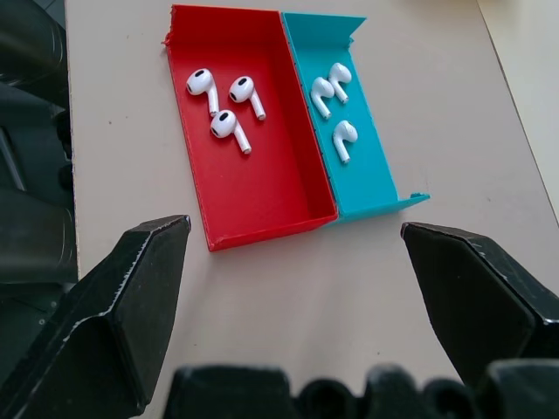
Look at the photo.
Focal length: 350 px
If I'm looking through this camera, how far away is the spot at pixel (372, 107), in millimeters? Reply in plain English.
=> It's roughly 274 mm from the lens.
For this image, is the camera closer to the spot at pixel (161, 252) or not, when compared with the spot at pixel (204, 236)? True or false?
=> true
What's the z-distance of the spot at pixel (475, 219) from the camera, in millimeters? Reply in plain English.
=> Somewhere near 276 mm.
Identify the one closer to the camera: the spot at pixel (45, 259) or the spot at pixel (192, 131). Reply in plain English.
=> It's the spot at pixel (192, 131).
